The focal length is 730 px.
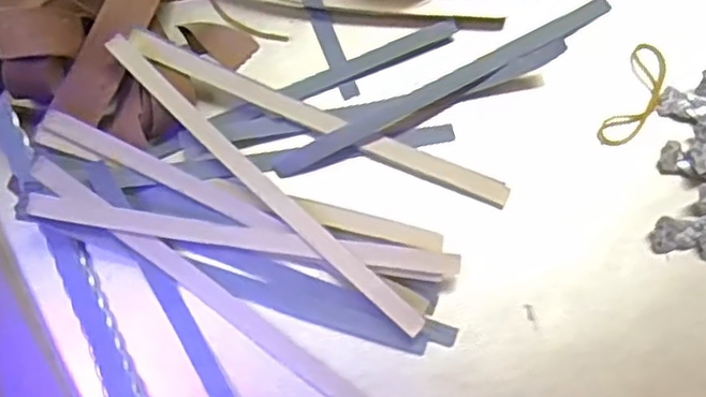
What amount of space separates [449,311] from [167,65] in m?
0.157

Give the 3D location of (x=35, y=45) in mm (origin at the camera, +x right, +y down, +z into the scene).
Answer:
(-127, -61, 290)

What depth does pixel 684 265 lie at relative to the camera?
301 mm

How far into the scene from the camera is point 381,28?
13.26 inches

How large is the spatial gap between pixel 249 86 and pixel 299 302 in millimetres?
96

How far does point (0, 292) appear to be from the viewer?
28.6cm

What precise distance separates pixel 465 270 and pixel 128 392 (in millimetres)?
144

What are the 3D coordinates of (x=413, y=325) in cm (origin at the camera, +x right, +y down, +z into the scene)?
(2.4, 5.0, 28.7)

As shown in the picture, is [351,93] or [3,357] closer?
[3,357]

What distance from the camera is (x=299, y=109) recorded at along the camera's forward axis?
317 mm

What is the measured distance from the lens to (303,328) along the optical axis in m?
0.298

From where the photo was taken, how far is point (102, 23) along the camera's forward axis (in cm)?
30.4

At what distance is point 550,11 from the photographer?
338 mm

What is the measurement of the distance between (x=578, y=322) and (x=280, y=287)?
0.403ft

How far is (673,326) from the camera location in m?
0.295

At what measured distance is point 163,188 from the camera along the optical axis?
305 millimetres

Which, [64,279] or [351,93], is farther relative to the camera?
[351,93]

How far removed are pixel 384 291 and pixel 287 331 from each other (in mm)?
44

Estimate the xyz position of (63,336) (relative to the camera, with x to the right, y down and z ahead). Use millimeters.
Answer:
(-117, 56, 294)

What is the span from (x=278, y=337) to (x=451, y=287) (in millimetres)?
75
